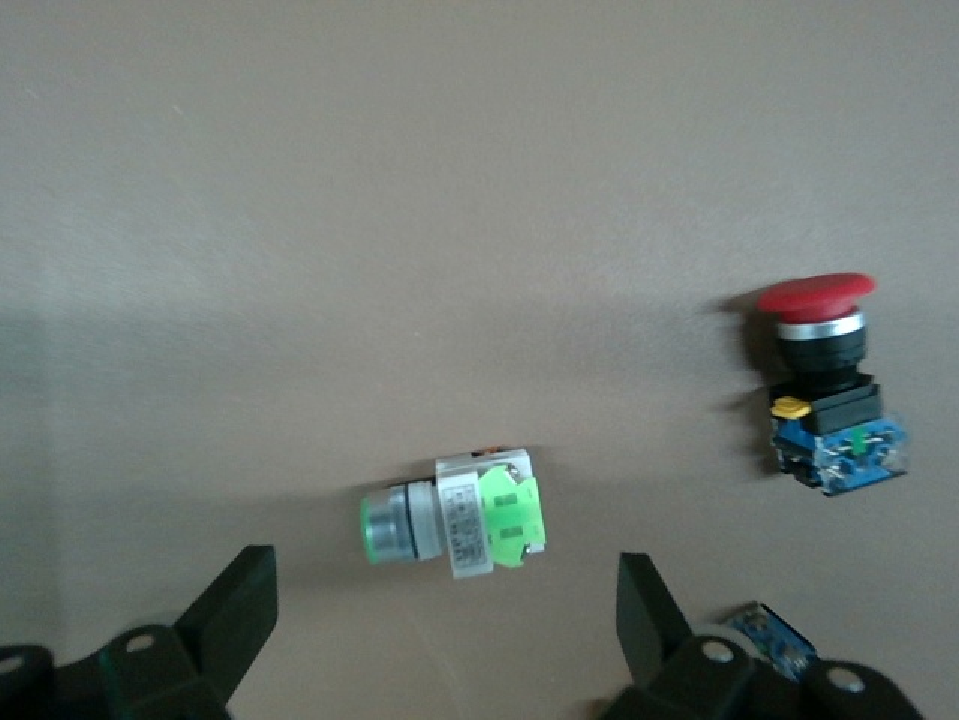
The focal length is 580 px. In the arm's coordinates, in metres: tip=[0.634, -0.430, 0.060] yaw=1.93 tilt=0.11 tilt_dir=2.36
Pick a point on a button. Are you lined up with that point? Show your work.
Button: pixel (450, 518)
Going straight down, the gripper lands at: (444, 545)
Error right in the picture ~ 0.003 m
Error up in the picture ~ 0.010 m
Picture right, in the arm's axes = (cos(yaw), sin(yaw)) = (cos(1.93), sin(1.93)) = (-0.352, 0.936)
Picture up, in the arm's axes = (-sin(yaw), cos(yaw)) = (-0.936, -0.352)
Move = error right * picture right + error up * picture up = 0.003 * (-0.352, 0.936) + 0.010 * (-0.936, -0.352) = (-0.010, -0.001) m
Target = tip + move = (0.634, -0.430) + (-0.010, -0.001) = (0.624, -0.431) m
Distance to move = sqrt((-0.010)**2 + (-0.001)**2) = 0.010 m
Lined up (within 0.02 m)? 0.010 < 0.02, so yes
